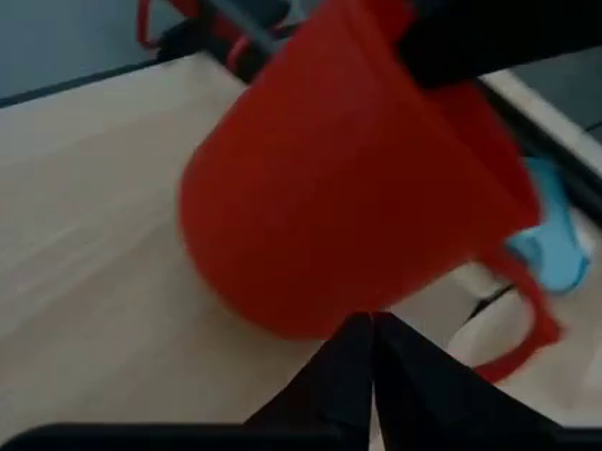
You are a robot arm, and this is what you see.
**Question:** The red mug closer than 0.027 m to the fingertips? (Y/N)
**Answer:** N

